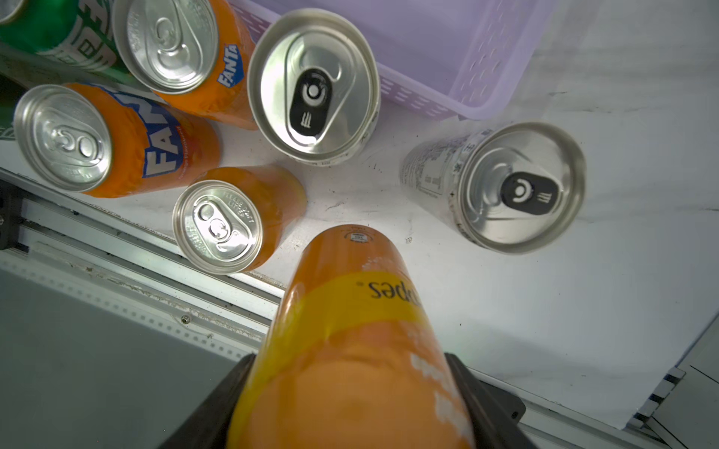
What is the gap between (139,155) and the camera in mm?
156

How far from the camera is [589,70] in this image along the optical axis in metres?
0.23

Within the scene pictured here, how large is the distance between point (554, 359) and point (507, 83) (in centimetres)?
29.6

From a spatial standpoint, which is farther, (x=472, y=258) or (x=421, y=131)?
(x=472, y=258)

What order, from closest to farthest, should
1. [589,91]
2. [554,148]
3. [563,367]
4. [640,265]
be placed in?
[554,148] < [589,91] < [640,265] < [563,367]

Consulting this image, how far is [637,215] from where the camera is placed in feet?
0.83

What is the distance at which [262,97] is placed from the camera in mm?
108

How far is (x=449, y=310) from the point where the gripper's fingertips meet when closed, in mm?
220

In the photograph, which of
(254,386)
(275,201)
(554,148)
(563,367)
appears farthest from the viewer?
(563,367)

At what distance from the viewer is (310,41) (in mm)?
103

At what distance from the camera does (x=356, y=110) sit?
10.7 cm

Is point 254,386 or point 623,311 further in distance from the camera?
point 623,311

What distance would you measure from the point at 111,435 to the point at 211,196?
1.331 ft

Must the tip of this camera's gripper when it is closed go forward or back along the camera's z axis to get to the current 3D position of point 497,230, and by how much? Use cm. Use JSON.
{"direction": "forward", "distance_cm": 2.2}

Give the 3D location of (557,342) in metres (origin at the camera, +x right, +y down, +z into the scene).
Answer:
(0.235, 0.125, 0.285)

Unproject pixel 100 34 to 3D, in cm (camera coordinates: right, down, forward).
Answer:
(-16.0, -11.3, 16.1)

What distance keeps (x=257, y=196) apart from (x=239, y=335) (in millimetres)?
212

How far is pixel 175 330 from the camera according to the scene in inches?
11.69

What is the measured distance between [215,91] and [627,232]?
385 millimetres

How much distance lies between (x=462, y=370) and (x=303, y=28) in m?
0.13

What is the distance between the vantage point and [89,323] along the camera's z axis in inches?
11.74

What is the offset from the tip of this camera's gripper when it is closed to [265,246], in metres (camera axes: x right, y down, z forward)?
(-0.053, -0.038, 0.059)

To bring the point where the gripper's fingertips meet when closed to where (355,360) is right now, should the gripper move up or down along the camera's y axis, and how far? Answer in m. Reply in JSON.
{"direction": "up", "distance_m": 0.021}

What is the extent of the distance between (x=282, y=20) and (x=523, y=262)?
29.1cm

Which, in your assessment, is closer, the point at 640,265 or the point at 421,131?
the point at 421,131

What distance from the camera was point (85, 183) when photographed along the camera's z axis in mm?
149

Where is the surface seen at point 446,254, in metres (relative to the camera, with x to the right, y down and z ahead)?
(0.102, 0.030, 0.267)
